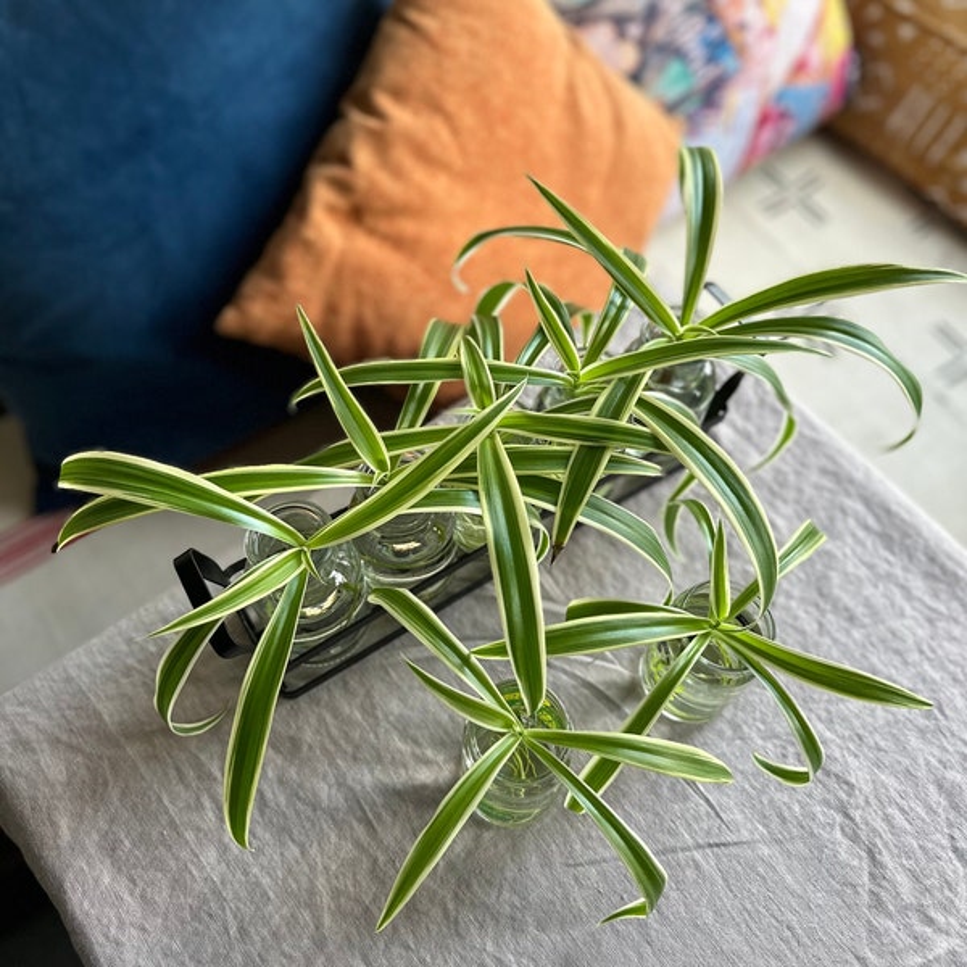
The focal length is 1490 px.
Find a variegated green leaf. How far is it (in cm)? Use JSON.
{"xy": [513, 568], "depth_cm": 67.4}
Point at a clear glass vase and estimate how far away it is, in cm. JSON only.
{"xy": [321, 590], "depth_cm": 76.4}
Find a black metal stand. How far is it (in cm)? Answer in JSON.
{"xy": [373, 619], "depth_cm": 79.3}
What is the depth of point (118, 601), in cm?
105.7
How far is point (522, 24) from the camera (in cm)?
105.5
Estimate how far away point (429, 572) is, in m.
0.80
